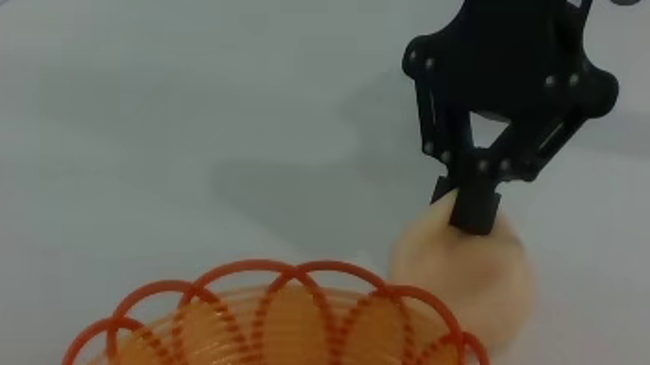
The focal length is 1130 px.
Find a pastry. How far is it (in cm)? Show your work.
Position in the image: (471, 278)
Edge pixels: (415, 222), (532, 310)
Span in pixels = sqrt((532 - 415)^2 + (310 - 222)^2) = 146 px
Real span: about 5.7 cm
Distance = focal length * real span / span in pixels = 1130 * 5.7 / 146 = 44.1 cm
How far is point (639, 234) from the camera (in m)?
0.529
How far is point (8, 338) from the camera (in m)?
0.437
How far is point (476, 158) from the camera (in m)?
0.432
